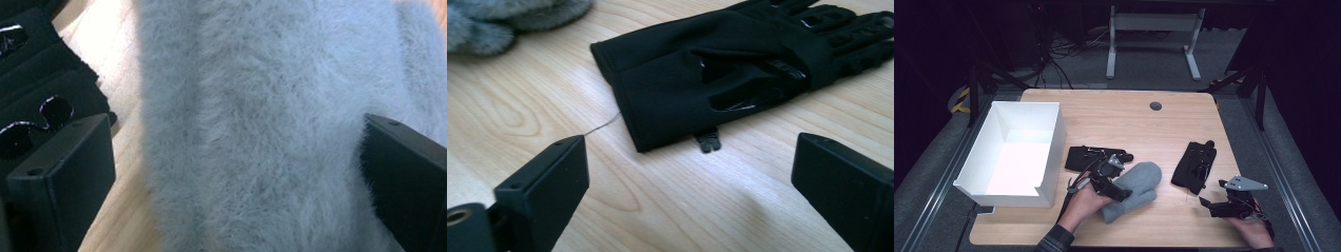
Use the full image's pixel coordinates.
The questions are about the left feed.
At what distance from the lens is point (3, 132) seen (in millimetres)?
99

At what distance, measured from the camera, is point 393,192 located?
0.279 ft

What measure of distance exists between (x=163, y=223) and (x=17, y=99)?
2.62 inches

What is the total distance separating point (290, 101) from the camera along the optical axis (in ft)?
0.315

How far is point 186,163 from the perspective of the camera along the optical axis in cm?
10.2

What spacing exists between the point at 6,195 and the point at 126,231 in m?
0.042

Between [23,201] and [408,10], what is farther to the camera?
[408,10]

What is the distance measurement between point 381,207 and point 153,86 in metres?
0.088

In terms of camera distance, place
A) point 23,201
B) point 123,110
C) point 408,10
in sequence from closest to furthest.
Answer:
1. point 23,201
2. point 123,110
3. point 408,10

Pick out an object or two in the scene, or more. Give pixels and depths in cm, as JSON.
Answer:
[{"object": "mitten", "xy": [277, 131], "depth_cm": 9.3}]

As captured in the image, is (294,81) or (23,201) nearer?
(23,201)

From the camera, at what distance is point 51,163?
6.6cm

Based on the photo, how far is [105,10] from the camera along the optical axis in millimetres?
138

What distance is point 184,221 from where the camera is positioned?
100mm

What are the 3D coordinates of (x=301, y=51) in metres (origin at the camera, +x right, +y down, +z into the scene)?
(0.025, -0.024, 0.102)

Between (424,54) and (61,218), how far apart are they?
6.38 inches

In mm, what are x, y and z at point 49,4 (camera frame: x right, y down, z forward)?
(-70, -48, 121)

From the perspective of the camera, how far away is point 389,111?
0.112 meters
